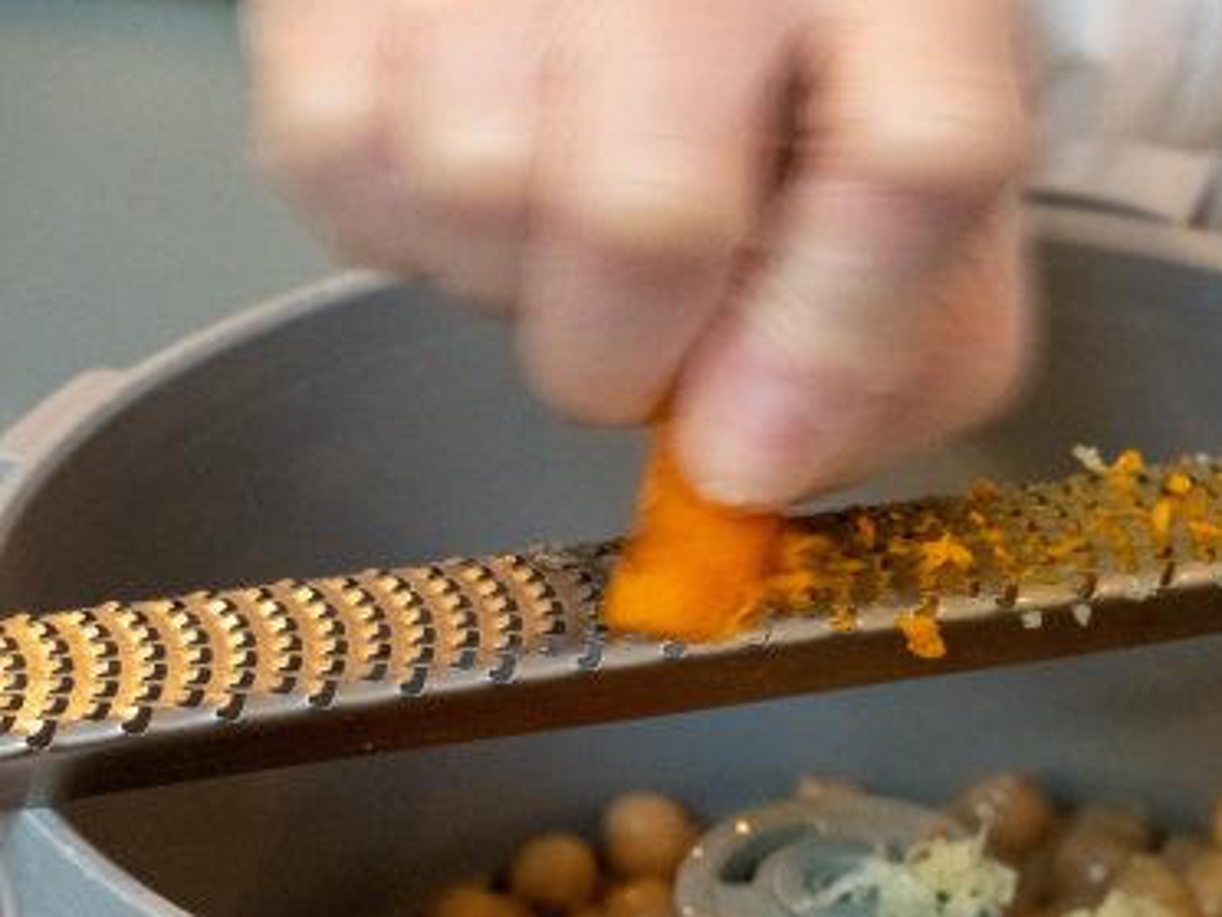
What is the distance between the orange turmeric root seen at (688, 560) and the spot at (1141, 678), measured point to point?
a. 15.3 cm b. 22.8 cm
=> a
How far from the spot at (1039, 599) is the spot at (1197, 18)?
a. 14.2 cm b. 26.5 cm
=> a
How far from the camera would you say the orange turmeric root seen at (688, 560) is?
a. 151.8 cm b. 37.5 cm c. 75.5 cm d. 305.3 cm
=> b
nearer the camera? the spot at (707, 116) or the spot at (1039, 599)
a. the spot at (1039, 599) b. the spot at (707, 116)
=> b
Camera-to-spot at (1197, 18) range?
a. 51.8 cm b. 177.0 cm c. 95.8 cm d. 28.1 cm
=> a
